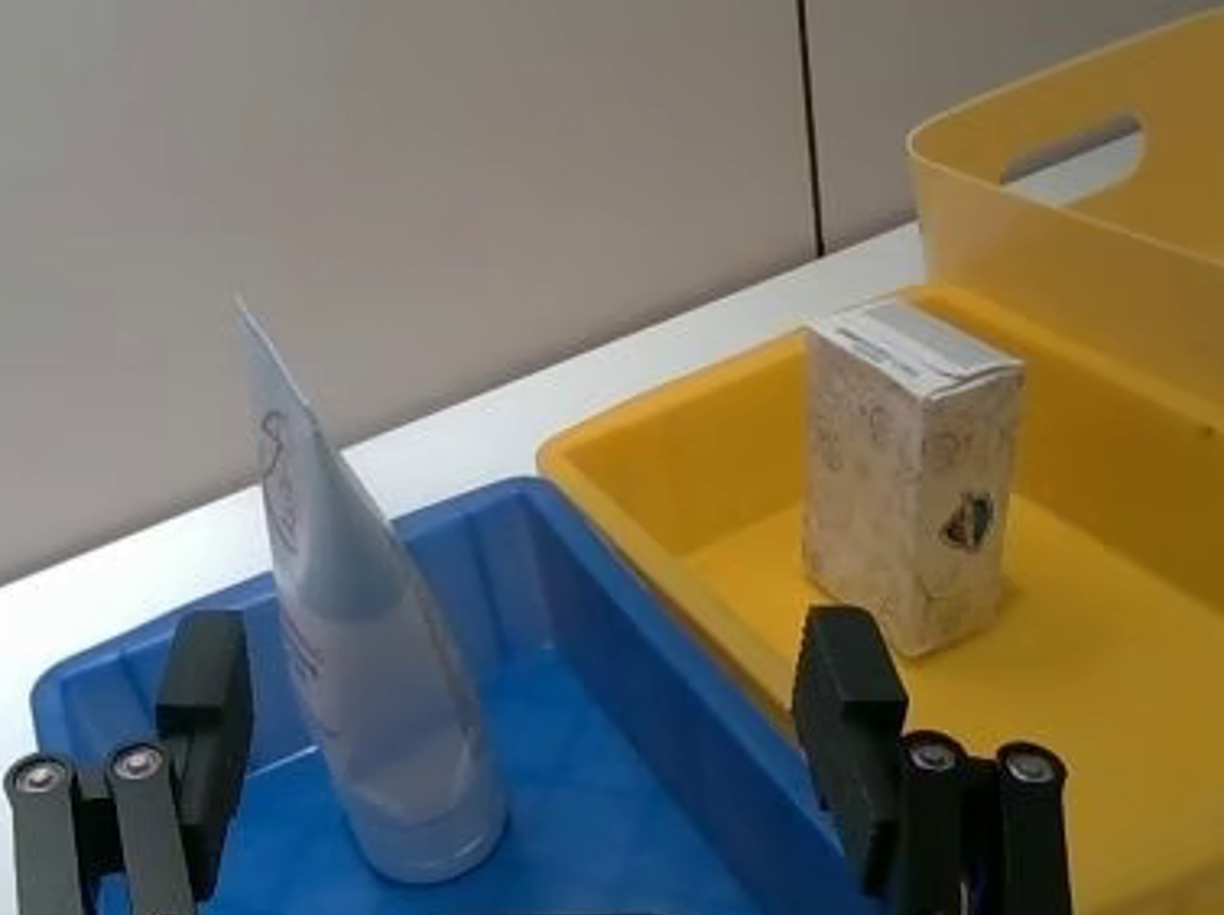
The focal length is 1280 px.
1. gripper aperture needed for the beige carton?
Approximately 0.065 meters.
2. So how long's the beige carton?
Approximately 0.109 meters.
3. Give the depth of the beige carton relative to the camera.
Approximately 0.366 meters.
